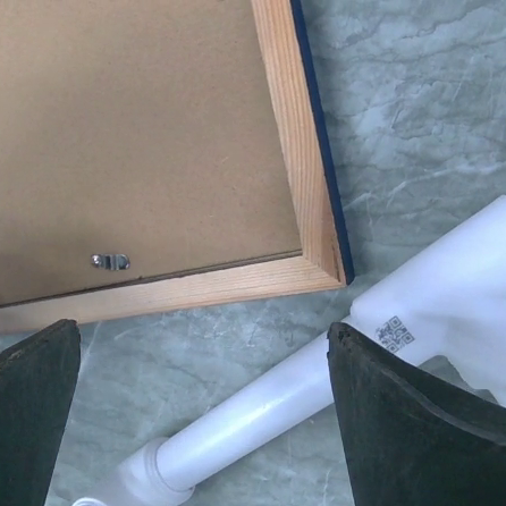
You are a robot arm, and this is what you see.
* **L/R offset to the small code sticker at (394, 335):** 6.6cm to the right
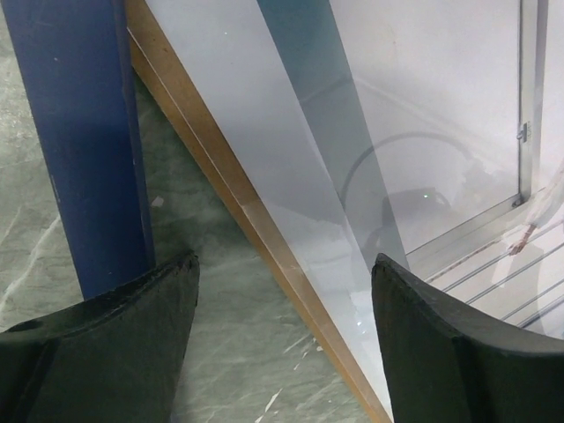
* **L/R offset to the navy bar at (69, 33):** 4.7cm to the left
